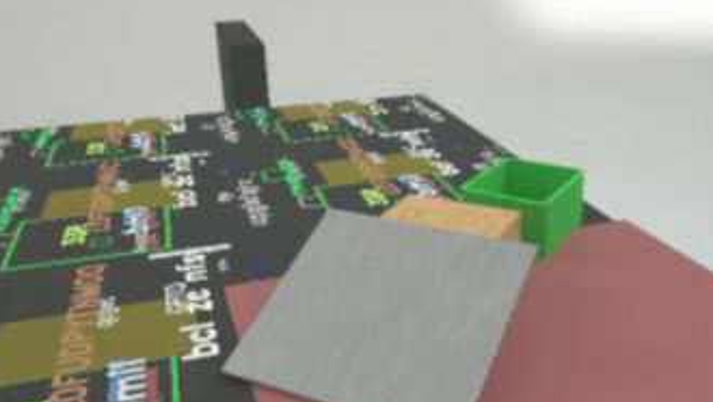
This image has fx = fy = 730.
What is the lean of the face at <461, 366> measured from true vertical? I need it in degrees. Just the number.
66
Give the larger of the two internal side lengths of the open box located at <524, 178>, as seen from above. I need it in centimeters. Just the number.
9
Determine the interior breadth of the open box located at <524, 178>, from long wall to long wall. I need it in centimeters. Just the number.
7
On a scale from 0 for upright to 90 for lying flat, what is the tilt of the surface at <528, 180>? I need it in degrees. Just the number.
0
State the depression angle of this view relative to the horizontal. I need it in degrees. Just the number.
21
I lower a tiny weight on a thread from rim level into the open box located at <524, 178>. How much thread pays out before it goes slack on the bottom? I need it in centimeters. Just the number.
4
